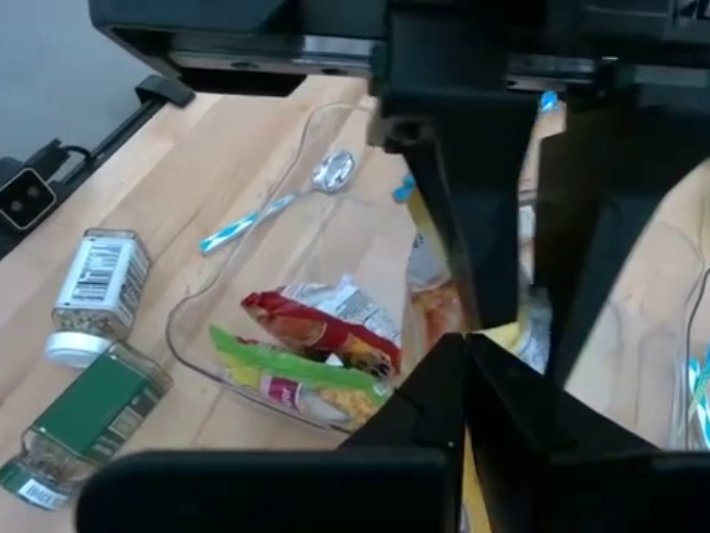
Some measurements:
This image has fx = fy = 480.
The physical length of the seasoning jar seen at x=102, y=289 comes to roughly 3 in.
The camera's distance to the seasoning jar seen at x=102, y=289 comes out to 14 in.
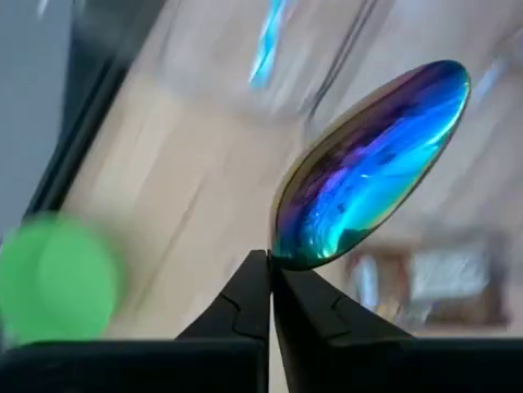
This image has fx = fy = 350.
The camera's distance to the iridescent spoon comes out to 3 in.
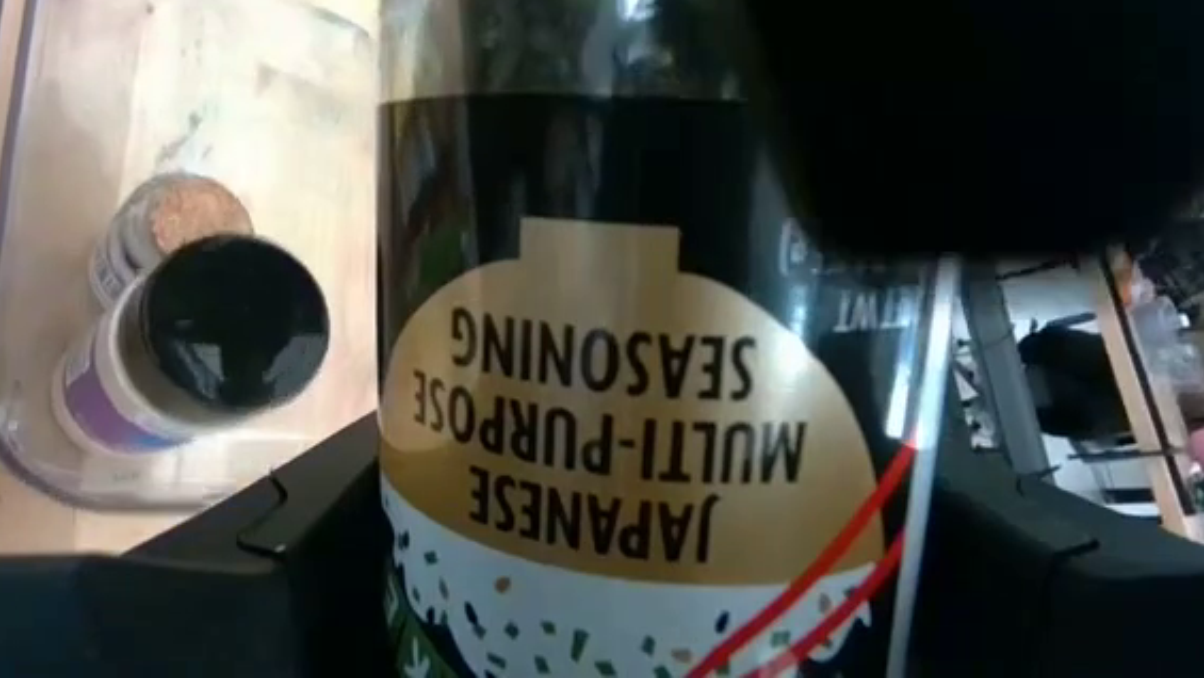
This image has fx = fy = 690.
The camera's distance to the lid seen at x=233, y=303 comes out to 6 in.
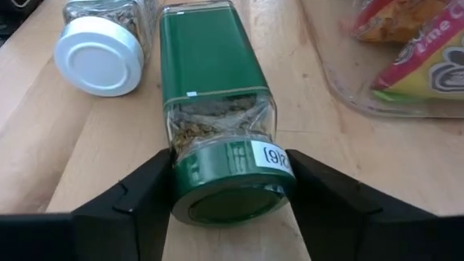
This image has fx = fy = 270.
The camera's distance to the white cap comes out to 5 in.
